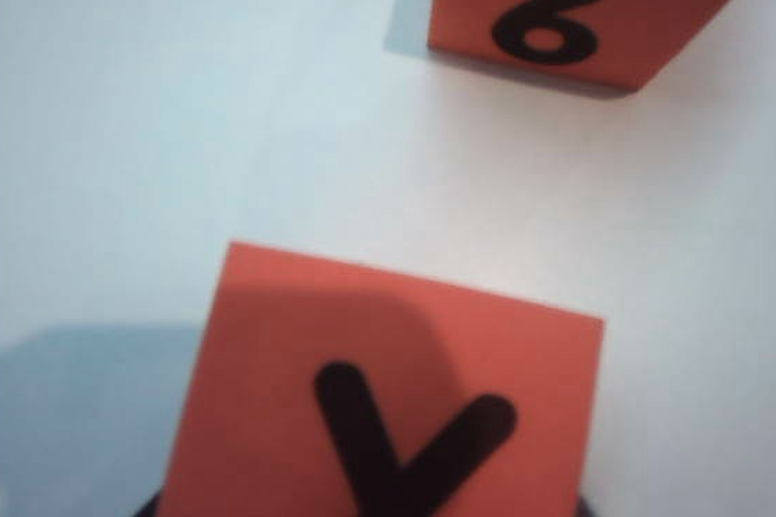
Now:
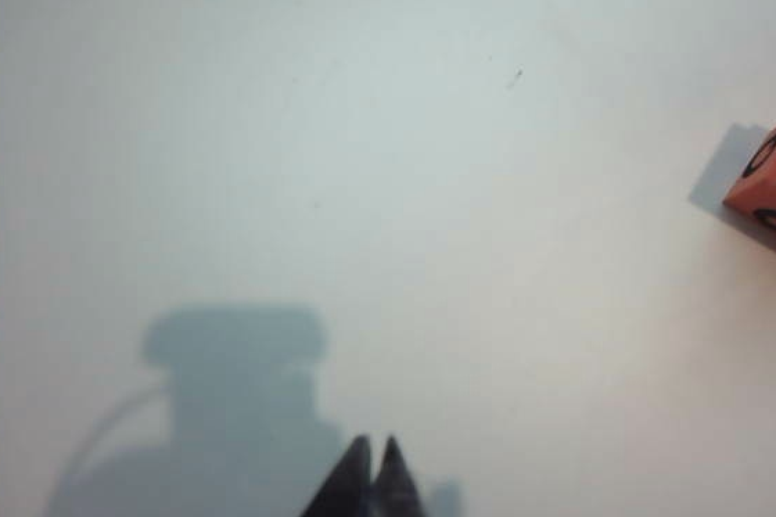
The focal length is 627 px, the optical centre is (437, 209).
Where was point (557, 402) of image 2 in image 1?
out of view
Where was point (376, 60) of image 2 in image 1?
out of view
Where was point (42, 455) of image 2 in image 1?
out of view
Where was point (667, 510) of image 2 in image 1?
out of view
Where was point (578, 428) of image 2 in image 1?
out of view
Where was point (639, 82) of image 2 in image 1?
out of view
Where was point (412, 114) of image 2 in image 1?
out of view
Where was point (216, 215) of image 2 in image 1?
out of view
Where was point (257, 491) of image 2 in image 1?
out of view
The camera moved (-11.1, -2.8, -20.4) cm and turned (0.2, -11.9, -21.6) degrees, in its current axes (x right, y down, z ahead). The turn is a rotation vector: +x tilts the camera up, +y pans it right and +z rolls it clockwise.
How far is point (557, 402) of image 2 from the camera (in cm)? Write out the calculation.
In image 1: out of view, so can't triangulate
Estimated depth ≈ 32.8 cm
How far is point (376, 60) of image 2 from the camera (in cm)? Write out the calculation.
In image 1: out of view, so can't triangulate
Estimated depth ≈ 37.4 cm
